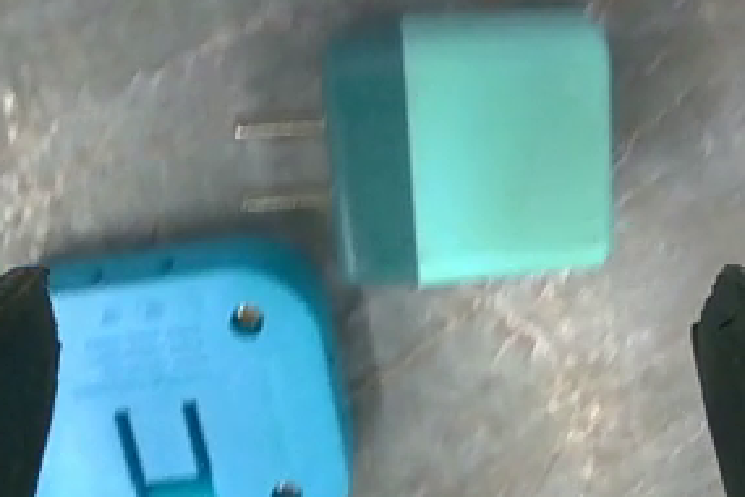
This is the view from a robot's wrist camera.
Cropping in from just one edge, from which edge, top or bottom, would the teal plug at pixel (x=466, y=95) survive longer than the bright blue plastic plug at pixel (x=197, y=432)? -> bottom
Would panning the wrist camera slightly right bring the bright blue plastic plug at pixel (x=197, y=432) nearer the image centre? -> no
